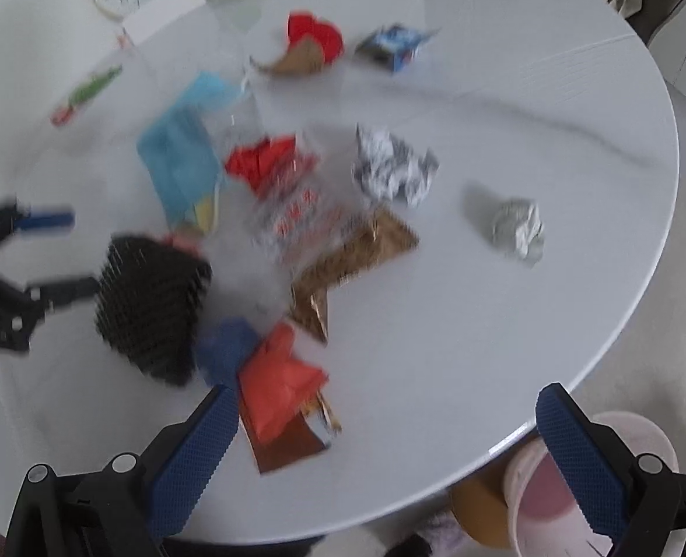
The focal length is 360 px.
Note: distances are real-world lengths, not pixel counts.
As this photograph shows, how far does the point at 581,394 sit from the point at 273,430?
3.106ft

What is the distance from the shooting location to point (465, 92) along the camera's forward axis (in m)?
0.288

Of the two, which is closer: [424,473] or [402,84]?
[424,473]

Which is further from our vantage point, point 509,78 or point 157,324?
point 509,78

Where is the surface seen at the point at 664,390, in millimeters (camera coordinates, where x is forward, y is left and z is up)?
(700, -929, -327)

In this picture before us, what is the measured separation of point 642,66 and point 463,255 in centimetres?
36.6

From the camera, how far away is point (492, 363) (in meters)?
0.197

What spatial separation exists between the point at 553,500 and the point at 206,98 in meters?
0.737

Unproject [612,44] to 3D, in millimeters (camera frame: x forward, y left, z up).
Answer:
(284, -324, 303)

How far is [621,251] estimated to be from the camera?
198mm

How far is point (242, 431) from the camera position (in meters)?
0.219

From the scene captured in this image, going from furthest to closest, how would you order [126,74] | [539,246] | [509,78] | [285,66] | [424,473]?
[126,74], [285,66], [509,78], [539,246], [424,473]

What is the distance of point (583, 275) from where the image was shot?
201 millimetres

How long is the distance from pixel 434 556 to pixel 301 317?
83.6 centimetres

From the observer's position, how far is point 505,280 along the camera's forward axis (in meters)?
0.215

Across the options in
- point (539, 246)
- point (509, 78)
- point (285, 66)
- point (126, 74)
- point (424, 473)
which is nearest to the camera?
point (424, 473)

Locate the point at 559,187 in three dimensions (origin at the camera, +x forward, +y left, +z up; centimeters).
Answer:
(23.0, -16.0, 7.0)

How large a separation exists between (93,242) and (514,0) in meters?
0.625

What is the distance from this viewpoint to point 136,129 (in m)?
0.410

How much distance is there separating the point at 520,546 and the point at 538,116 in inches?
19.10

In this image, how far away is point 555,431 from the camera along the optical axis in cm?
8.5

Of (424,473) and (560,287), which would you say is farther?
(560,287)

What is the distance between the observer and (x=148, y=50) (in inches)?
21.81
